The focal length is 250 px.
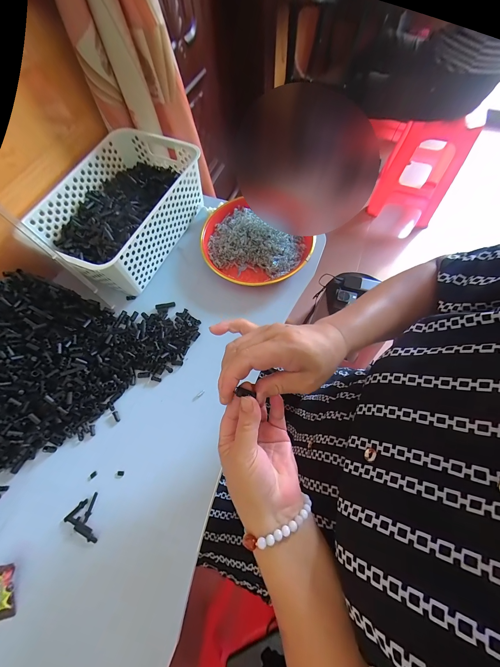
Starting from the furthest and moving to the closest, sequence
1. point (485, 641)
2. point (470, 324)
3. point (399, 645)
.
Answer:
1. point (470, 324)
2. point (399, 645)
3. point (485, 641)

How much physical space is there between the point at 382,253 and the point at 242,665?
5.559ft

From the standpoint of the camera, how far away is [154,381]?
411mm

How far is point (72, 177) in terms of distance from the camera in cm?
46.6

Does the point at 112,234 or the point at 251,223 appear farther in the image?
the point at 251,223

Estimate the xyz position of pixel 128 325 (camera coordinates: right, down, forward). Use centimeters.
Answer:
(-22.0, -1.4, 45.0)

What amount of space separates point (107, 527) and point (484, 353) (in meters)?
0.466

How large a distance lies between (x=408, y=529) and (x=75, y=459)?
0.417 metres

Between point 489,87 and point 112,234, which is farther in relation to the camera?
point 489,87

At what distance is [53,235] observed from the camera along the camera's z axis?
18.40 inches

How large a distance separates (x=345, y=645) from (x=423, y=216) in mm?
1778

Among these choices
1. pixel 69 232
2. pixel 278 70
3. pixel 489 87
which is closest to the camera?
pixel 69 232

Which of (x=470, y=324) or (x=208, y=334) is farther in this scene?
(x=208, y=334)

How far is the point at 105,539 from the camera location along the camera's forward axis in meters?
0.325

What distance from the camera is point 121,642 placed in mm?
285

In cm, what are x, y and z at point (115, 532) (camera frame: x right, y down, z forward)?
(-17.9, 26.4, 33.0)

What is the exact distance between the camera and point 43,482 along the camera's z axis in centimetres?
35.5

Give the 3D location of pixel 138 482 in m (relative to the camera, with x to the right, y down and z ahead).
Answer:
(-0.160, 0.213, 0.356)

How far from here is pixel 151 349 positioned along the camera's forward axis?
16.52 inches

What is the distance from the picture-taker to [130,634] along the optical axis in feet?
0.950

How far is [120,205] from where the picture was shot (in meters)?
0.469

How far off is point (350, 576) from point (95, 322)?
0.466 meters

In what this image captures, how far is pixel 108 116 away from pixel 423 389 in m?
0.686
